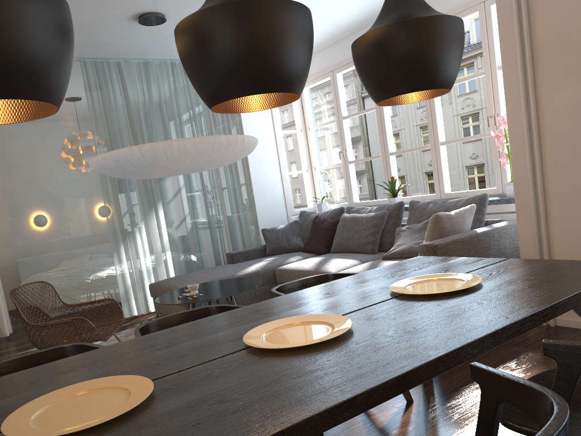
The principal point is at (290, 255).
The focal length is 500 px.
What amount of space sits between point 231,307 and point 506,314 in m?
1.19

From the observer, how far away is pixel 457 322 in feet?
4.87

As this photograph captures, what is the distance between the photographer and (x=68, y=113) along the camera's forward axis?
16.5 feet

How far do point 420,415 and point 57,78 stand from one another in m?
2.05

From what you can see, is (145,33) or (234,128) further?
(234,128)

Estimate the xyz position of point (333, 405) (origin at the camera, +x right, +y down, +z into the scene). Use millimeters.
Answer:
(90, 316, 1057)

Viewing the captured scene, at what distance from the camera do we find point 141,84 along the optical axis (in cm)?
543

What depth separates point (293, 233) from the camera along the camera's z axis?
5873 mm

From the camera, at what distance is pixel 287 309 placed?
1.98m

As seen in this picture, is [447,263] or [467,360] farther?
[447,263]

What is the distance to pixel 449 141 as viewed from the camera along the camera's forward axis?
486 centimetres

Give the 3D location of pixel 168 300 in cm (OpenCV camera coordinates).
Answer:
(-92, 34, 376)

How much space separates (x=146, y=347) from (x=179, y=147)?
7.71ft

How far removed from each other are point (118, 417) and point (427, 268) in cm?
162

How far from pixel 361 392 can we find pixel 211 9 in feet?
3.37

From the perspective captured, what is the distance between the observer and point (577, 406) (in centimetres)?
145

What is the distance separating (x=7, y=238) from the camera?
4.76m

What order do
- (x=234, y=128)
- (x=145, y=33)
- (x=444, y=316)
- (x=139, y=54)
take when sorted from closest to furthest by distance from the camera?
(x=444, y=316)
(x=145, y=33)
(x=139, y=54)
(x=234, y=128)

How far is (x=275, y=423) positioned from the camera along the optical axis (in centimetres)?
101

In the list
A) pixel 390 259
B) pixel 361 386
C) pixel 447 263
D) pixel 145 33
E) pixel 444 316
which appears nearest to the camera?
pixel 361 386

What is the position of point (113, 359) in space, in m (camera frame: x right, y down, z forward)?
(-0.59, 0.34, 1.67)

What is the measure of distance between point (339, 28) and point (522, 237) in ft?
10.8
